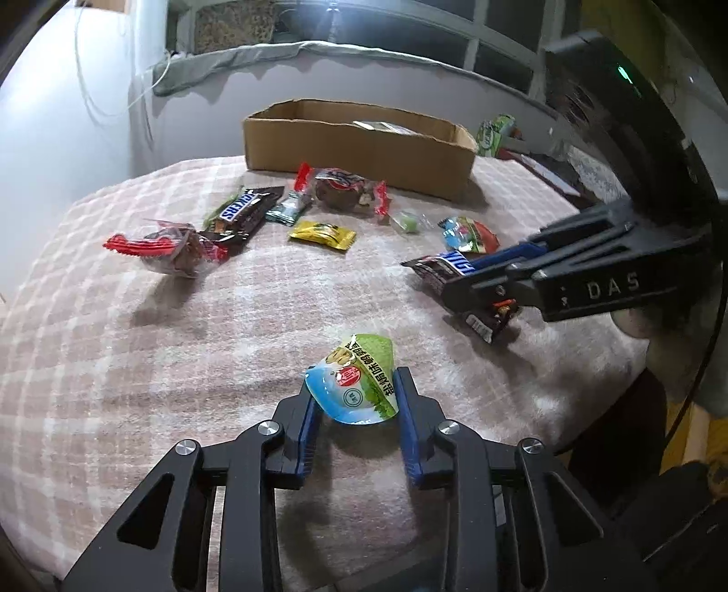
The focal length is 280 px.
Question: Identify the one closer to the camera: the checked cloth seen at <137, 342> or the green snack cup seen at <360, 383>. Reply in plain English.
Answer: Checking the checked cloth seen at <137, 342> against the green snack cup seen at <360, 383>, the one with less depth is the green snack cup.

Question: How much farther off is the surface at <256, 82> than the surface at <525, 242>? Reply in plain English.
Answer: Along the optical axis, the surface at <256, 82> lies beyond the surface at <525, 242> by 14.9 inches.

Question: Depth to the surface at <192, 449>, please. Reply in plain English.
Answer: From the viewpoint of this photo, the surface at <192, 449> is 2.5 inches away.

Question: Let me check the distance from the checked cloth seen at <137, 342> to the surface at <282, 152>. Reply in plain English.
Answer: The actual distance between the checked cloth seen at <137, 342> and the surface at <282, 152> is close to 9.3 inches.

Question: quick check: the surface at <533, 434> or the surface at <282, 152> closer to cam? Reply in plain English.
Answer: Of the surface at <533, 434> and the surface at <282, 152>, the camera is closer to the surface at <533, 434>.

